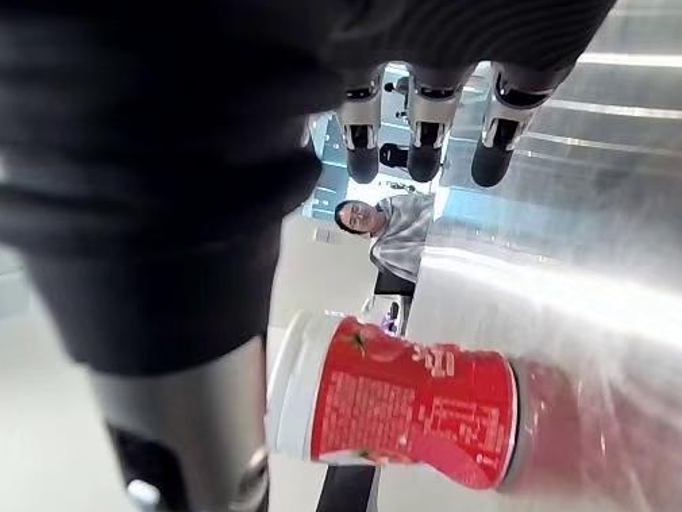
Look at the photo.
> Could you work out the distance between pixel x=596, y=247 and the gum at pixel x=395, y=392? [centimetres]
About 10.1 cm.
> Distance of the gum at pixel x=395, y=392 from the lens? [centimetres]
About 15.4 cm.
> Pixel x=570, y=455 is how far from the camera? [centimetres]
About 15.2 cm.
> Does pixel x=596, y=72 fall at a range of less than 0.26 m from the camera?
Yep.
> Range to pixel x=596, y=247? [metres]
About 0.163 m.
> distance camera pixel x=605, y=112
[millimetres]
About 173 mm.
